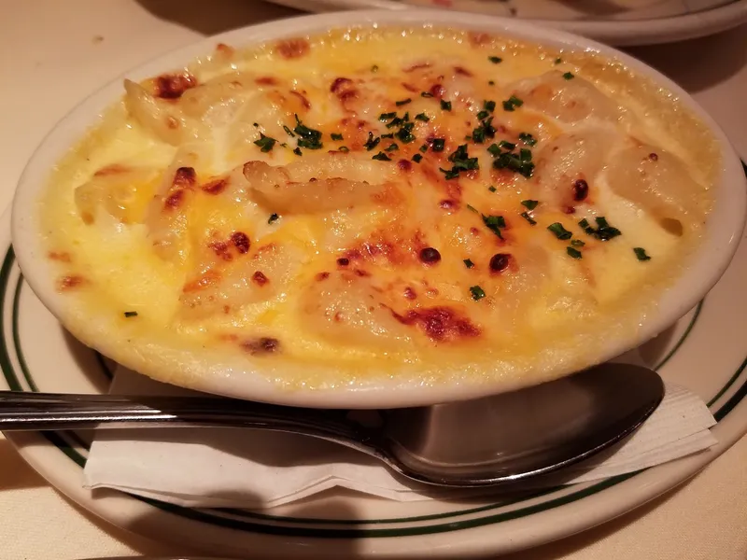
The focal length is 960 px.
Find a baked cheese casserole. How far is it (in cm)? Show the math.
Location: (376, 208)
Endpoints: (45, 231), (712, 180)
Size in the image = sqrt((712 - 45)^2 + (231 - 180)^2) = 669 px
Real size: about 17.8 cm
Distance from the camera = focal length * real size / size in the image = 960 * 17.8 / 669 = 25.5 cm
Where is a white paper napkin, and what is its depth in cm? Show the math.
Location: (323, 462)
Endpoints: (85, 471), (711, 443)
Size in the image = sqrt((711 - 85)^2 + (471 - 443)^2) = 627 px
Real size: about 15.3 cm
Distance from the camera = focal length * real size / size in the image = 960 * 15.3 / 627 = 23.4 cm
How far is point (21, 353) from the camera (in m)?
0.256
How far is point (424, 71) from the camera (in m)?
0.304
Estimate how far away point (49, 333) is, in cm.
26.3
